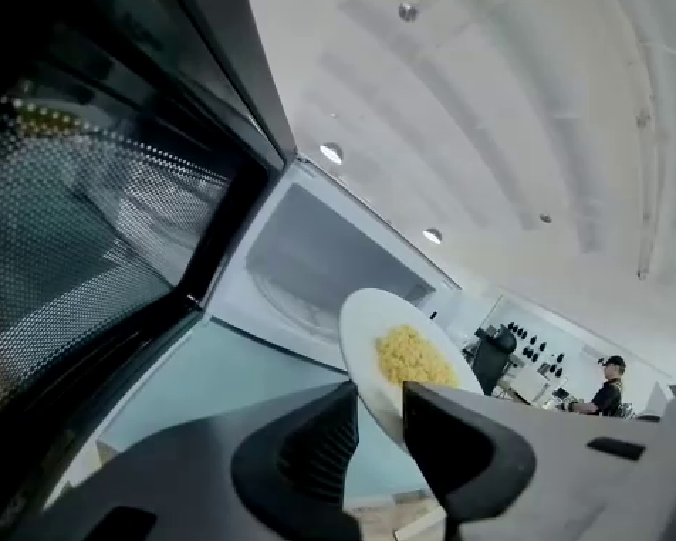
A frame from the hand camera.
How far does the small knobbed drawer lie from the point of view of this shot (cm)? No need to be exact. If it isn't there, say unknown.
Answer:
unknown
